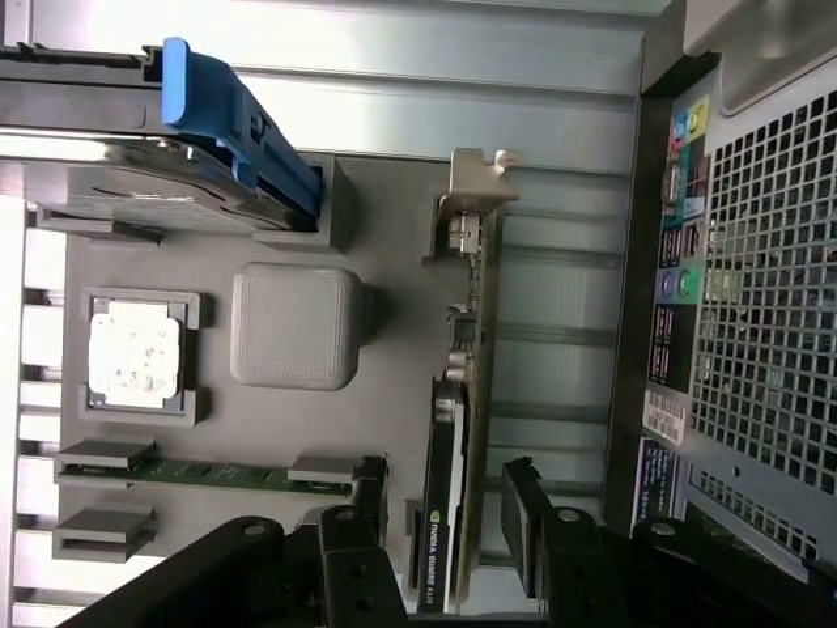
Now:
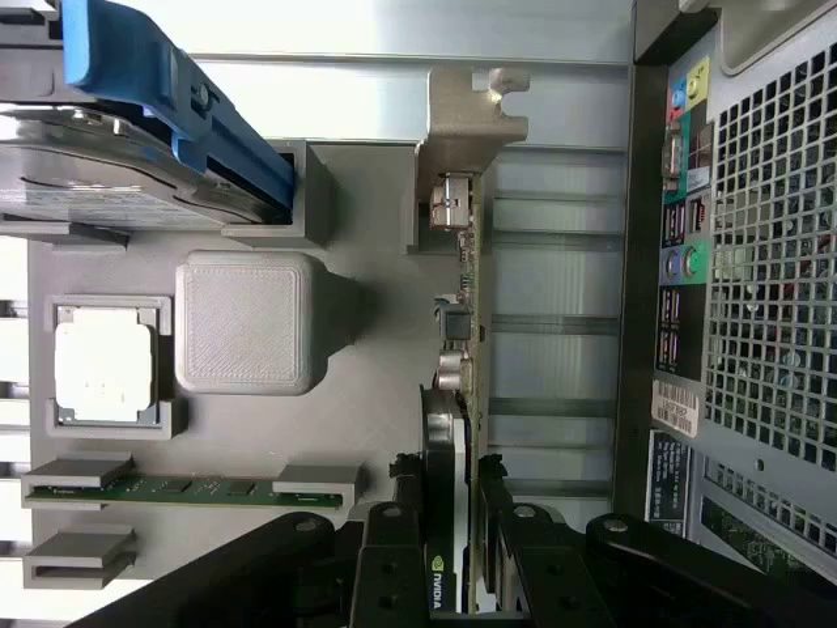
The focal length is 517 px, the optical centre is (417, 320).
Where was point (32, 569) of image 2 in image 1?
[60, 541]
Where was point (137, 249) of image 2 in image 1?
[170, 247]
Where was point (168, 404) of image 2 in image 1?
[192, 394]
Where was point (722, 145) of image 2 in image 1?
[717, 179]
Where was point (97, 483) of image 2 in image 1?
[124, 464]
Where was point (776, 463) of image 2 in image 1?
[750, 471]
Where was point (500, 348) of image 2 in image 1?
[501, 354]
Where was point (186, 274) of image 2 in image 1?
[244, 282]
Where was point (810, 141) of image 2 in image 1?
[790, 185]
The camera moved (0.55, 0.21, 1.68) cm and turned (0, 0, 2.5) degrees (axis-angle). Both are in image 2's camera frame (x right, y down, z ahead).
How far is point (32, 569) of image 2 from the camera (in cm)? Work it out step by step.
Match in image 1: (60, 541)
Lens distortion: small
Corrected for the turn = (60, 541) rotated by (0, 0, -2.5) degrees = (70, 556)
Parallax in x = 70 - 32 = 38 px
Pixels from centre = 70 - 417 = -347 px
Depth = (focal length * move right - pixels from centre * move ahead) / parallax = (517 * 0.55 - (-347) * 1.68) / 38 = (284.35 - (-582.96)) / 38 = 867.31 / 38 = 22.8 cm
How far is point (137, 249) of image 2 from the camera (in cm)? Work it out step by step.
Match in image 1: (170, 247)
Lens distortion: small
Corrected for the turn = (170, 247) rotated by (0, 0, -2.5) degrees = (167, 258)
Parallax in x = 167 - 137 = 30 px
Pixels from centre = 167 - 417 = -250 px
Depth = (focal length * move right - pixels from centre * move ahead) / parallax = (517 * 0.55 - (-250) * 1.68) / 30 = (284.35 - (-420)) / 30 = 704.35 / 30 = 23.5 cm
